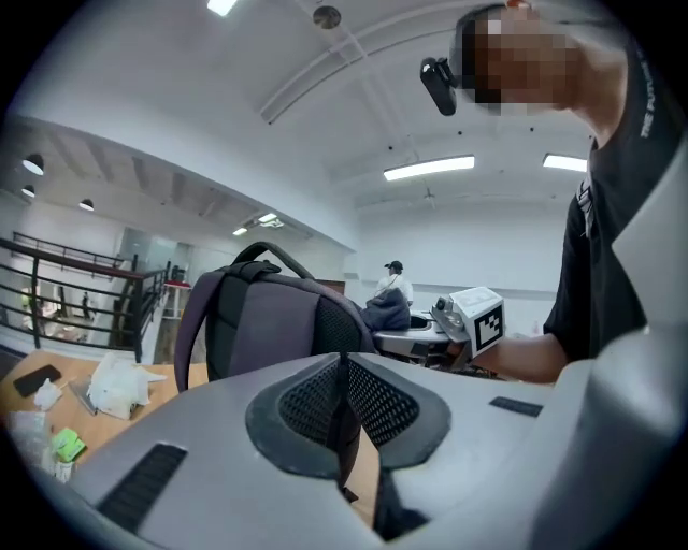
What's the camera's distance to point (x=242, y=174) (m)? 1.710 m
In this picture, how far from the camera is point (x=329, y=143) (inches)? 88.9 in
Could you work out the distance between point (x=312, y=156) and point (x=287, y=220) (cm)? 131.7 cm
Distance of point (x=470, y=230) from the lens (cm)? 262.1 cm
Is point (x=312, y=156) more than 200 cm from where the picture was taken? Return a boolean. true
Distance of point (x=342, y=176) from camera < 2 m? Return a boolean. false
